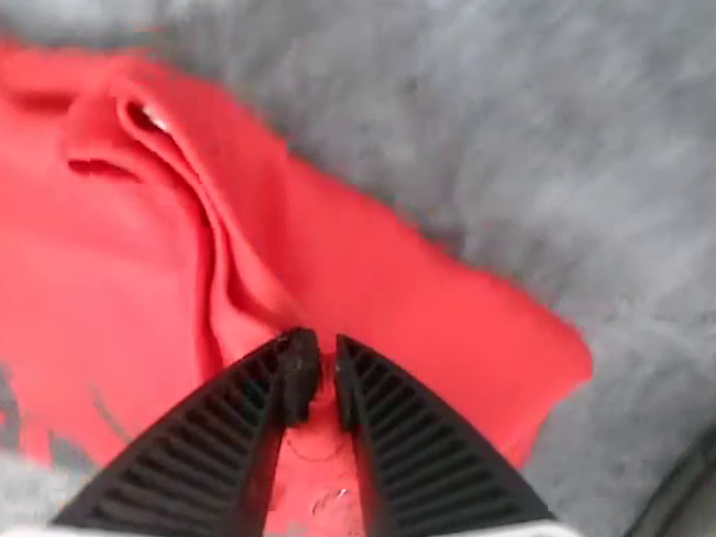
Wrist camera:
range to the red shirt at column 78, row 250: 16.2 centimeters.
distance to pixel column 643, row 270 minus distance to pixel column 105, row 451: -4.0 centimeters.
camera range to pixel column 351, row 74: 14.4 centimeters.
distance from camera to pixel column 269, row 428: 10.7 centimeters.
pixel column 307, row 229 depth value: 15.1 centimeters.
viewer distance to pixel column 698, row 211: 15.9 centimeters.
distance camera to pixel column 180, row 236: 15.3 centimeters.
